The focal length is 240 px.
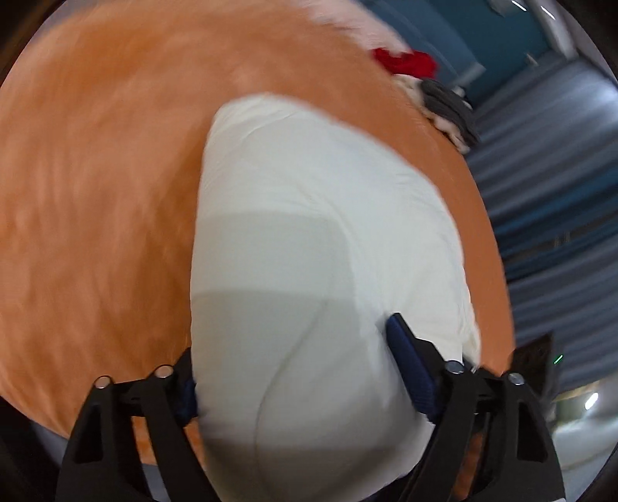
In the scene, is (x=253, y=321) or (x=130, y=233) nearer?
(x=253, y=321)

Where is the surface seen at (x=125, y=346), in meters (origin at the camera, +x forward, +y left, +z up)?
(0.114, 0.120, -0.057)

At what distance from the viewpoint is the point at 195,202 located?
17.7 cm

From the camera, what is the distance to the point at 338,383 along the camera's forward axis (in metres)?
0.093

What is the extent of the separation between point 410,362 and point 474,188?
47.80 inches

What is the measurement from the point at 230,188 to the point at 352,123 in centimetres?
35.5

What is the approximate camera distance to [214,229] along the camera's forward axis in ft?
0.360

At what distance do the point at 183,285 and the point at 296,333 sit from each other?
10.2 centimetres

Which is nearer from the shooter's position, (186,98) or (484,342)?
(186,98)

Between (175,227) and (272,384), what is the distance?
0.454 feet

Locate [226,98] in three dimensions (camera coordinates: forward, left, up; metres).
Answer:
(0.236, 0.103, 0.200)

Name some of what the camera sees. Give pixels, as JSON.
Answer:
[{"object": "orange bedspread", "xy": [97, 174]}, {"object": "thick white quilted comforter", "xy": [309, 239]}, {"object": "red cloth", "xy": [406, 62]}]

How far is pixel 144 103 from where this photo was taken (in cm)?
16.8

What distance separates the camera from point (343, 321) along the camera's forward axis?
10.7 cm

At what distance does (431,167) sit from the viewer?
22.55 inches

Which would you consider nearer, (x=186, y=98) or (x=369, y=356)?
(x=369, y=356)

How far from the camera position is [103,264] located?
0.120m

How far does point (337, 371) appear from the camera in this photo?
3.74 inches
